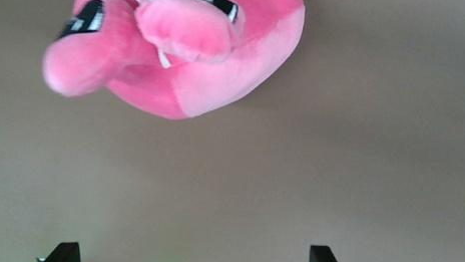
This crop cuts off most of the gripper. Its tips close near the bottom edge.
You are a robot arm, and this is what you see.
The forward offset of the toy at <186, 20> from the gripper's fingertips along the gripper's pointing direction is 3 centimetres.
